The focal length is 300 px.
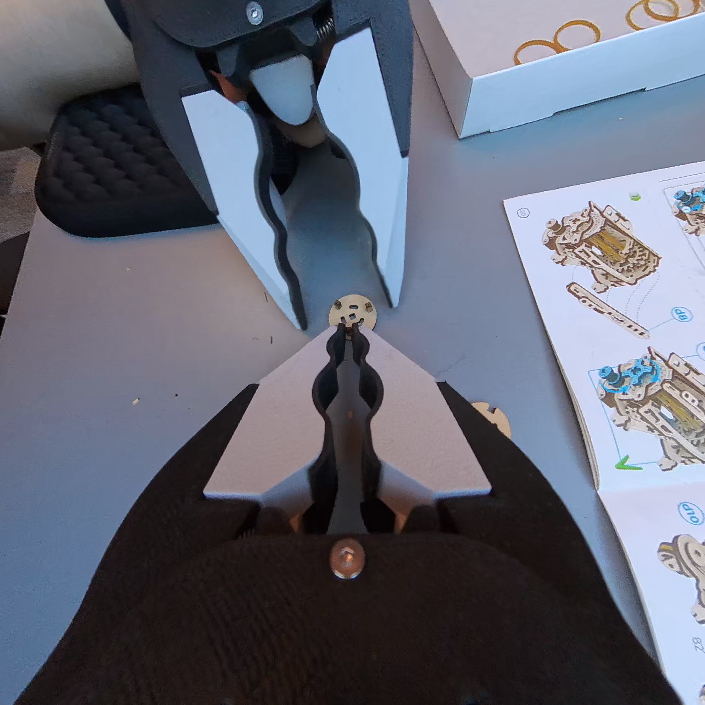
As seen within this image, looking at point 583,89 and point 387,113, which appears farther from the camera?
point 583,89

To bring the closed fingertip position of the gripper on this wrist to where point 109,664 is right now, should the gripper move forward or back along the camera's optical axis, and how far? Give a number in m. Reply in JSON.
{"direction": "back", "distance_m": 0.113}

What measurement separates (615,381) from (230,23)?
0.205m

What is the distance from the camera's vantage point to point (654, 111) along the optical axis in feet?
0.562

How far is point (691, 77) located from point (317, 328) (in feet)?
0.861

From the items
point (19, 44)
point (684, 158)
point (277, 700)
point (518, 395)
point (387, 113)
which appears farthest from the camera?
point (19, 44)

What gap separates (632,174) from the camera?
16.3 cm

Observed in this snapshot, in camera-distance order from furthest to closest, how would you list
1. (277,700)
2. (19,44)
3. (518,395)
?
(19,44) > (518,395) > (277,700)

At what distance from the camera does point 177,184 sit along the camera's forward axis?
18.0cm

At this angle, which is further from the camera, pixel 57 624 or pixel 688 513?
pixel 57 624

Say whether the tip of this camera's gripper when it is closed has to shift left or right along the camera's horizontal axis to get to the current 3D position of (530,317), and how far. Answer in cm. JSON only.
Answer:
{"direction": "right", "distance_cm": 9.2}

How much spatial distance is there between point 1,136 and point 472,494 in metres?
0.400

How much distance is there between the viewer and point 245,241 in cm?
13.3

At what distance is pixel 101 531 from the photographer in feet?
0.494

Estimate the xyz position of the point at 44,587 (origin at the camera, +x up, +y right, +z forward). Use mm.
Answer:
(-117, -153, 147)

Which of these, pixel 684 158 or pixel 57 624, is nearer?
pixel 57 624

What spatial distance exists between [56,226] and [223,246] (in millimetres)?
122

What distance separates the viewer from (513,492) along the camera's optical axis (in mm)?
64

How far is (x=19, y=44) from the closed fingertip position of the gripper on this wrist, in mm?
273

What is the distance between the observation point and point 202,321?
175 mm

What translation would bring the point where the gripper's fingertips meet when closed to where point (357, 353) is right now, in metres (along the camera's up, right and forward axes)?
(-0.013, 0.004, -0.026)

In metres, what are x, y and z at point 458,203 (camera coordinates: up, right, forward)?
(0.087, 0.062, 0.173)

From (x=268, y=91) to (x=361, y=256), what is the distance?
0.084m

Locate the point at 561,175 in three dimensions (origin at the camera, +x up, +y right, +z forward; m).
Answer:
(0.101, 0.119, 0.169)

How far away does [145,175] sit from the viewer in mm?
185

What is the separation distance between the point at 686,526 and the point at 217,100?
0.806 feet

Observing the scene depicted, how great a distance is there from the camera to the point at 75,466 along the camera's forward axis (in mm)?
162
